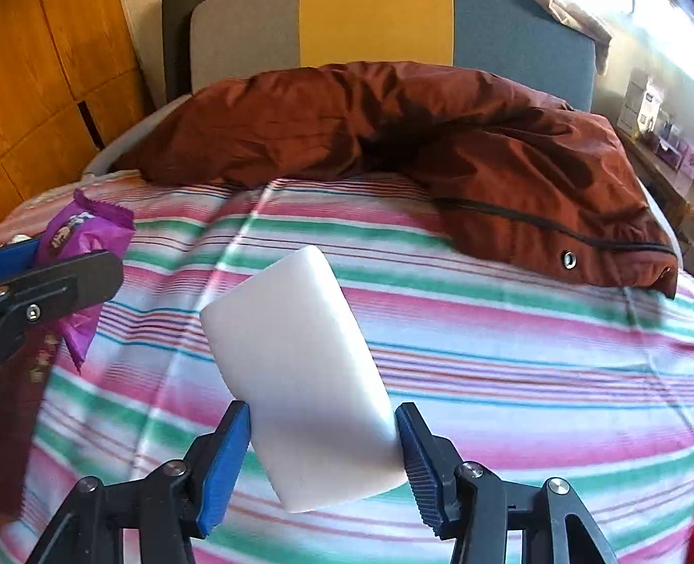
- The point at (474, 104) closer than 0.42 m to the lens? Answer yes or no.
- Yes.
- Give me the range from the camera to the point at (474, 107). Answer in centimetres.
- 23.2 cm.
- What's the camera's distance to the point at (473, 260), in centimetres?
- 22.8 cm.
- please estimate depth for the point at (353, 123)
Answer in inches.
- 10.1 in.
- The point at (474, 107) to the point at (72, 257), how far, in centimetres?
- 29.7 cm.
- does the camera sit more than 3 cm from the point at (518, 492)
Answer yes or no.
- Yes.
